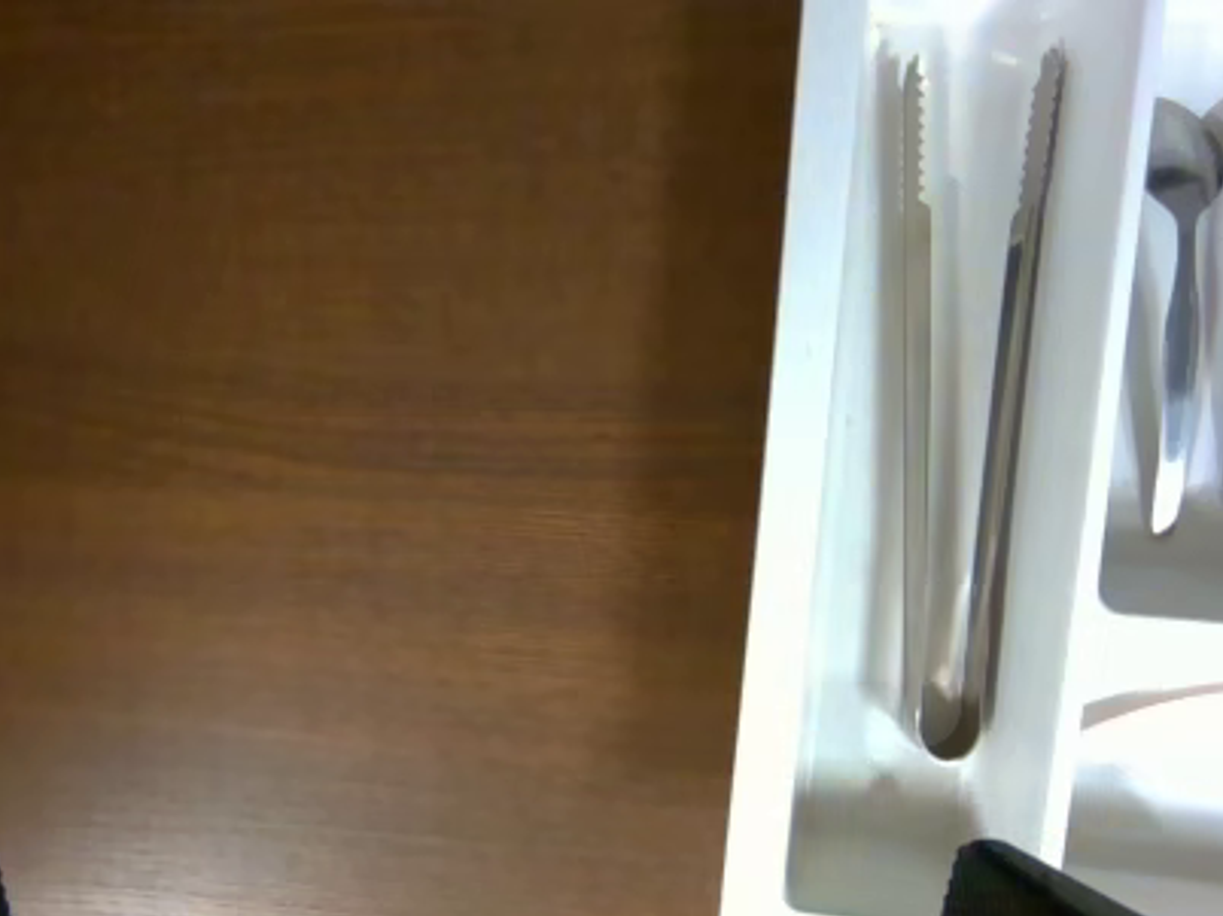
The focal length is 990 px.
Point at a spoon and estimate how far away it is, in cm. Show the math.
Position in the image: (1188, 156)
Edge pixels: (1186, 111), (1186, 461)
Apparent span = 461 − 111 = 350 px
Physical span ≈ 10.9 cm
Depth = focal length × physical span / apparent span = 990 × 10.9 / 350 = 30.8 cm
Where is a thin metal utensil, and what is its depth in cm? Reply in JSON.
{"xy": [950, 719], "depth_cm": 33.5}
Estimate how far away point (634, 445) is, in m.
0.354
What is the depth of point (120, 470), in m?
0.397
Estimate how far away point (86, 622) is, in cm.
40.5
